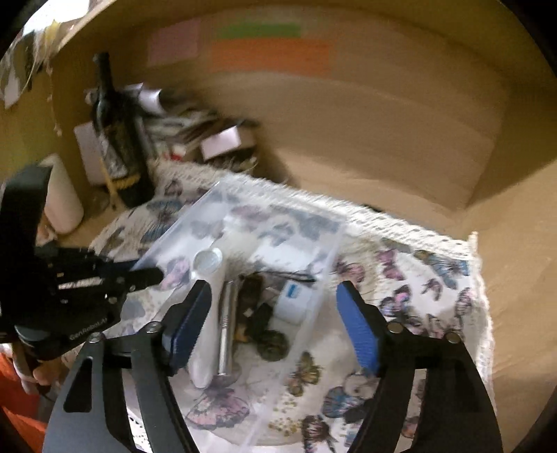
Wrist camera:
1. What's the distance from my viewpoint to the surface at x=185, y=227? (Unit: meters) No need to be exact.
About 0.30 meters
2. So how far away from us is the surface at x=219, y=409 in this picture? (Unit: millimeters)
About 144 millimeters
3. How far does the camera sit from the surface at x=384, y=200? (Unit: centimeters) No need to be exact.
About 37 centimeters
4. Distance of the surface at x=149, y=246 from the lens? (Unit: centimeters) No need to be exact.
About 27 centimeters
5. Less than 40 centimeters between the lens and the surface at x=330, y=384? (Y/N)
Y
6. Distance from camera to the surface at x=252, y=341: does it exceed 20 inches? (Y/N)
N
